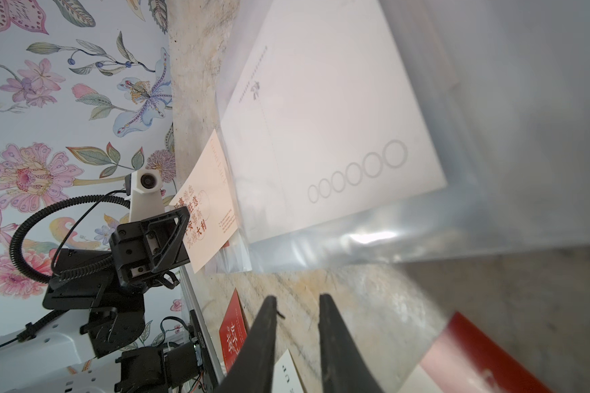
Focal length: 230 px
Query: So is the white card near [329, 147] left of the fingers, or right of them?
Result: Horizontally, the white card near [329, 147] is offset from the gripper to the right.
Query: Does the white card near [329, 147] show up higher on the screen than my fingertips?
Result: Yes.
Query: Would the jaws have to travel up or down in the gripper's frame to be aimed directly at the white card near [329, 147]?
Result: To aim directly at the white card near [329, 147], the end effector must shift, in its own frame, up.
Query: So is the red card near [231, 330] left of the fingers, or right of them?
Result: Horizontally, the red card near [231, 330] is offset from the gripper to the left.
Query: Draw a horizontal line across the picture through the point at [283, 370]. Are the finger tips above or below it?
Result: In the picture, the finger tips are above the point at [283, 370].
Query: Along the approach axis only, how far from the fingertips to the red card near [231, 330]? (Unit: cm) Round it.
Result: The fingertips would come level with the red card near [231, 330] after a forward move of 13 cm.
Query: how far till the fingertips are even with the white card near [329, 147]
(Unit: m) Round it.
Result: The forward distance from the fingertips along the tool axis to the white card near [329, 147] is 0.04 m.
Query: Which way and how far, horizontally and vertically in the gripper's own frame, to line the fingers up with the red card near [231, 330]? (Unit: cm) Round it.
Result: To line the gripper up with the red card near [231, 330] in its own frame, it should move 9 cm left and 21 cm down.
